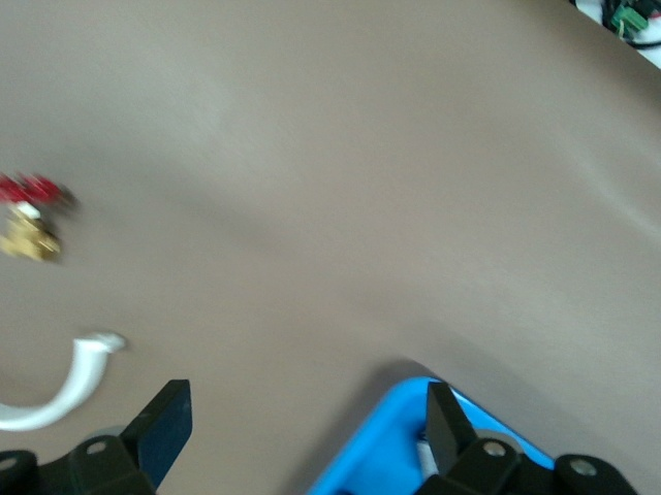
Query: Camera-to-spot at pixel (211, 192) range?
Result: about 37.2cm
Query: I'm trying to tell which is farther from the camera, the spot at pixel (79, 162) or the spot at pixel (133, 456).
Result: the spot at pixel (79, 162)
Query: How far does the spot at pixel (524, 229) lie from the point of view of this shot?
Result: about 36.8cm
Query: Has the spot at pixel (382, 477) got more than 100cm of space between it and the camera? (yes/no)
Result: no
